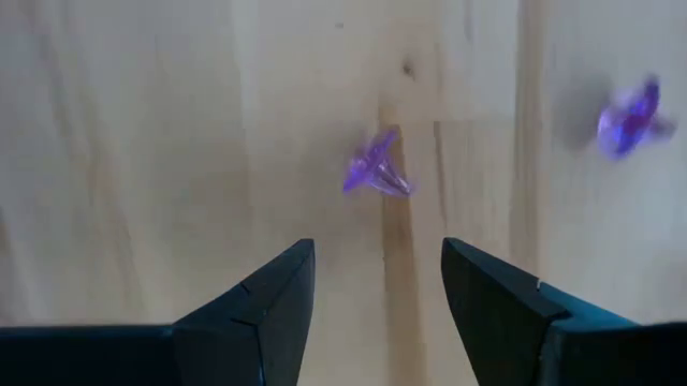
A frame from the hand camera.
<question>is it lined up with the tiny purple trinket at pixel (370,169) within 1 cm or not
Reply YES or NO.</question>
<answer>NO</answer>
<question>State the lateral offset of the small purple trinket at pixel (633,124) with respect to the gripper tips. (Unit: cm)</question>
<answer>right by 8.0 cm</answer>
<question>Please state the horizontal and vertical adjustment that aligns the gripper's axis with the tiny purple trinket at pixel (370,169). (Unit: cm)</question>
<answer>left by 0.4 cm, up by 2.2 cm</answer>
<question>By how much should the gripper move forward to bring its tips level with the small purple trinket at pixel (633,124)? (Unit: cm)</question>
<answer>1.5 cm</answer>
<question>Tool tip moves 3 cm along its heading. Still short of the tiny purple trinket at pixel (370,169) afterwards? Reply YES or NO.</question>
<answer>NO</answer>
